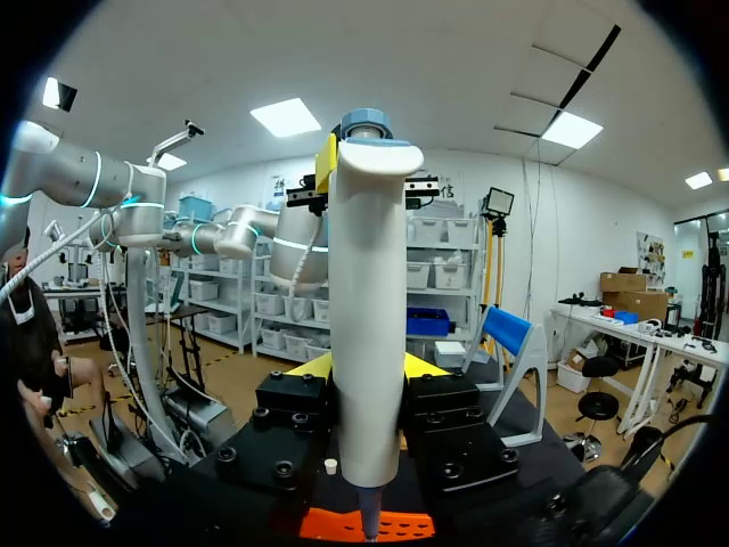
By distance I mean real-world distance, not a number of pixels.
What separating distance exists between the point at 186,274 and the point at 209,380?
73.74 inches

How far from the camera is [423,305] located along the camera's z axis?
2658mm

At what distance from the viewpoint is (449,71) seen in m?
1.321

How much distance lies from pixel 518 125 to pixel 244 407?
3590mm

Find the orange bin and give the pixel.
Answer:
(399,528)

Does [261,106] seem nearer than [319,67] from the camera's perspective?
No

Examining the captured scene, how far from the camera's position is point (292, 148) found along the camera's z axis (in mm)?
2827

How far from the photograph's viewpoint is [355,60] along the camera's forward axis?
1.316 metres

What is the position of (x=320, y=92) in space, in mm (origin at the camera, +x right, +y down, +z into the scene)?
(-437, -1559, 1719)

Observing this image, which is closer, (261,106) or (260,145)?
(261,106)

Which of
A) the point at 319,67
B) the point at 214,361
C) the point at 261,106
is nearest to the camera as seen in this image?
the point at 319,67

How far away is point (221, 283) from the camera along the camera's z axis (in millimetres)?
3175

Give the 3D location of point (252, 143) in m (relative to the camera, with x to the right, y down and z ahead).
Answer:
(-1.519, -1.603, 2.561)

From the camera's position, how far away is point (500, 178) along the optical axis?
2.513 m

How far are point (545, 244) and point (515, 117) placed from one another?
61.11 inches

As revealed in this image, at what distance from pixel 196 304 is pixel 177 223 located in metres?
2.745

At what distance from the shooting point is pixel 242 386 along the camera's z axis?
1.738 m

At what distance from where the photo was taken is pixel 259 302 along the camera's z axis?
2458 millimetres

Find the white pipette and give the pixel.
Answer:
(367,309)
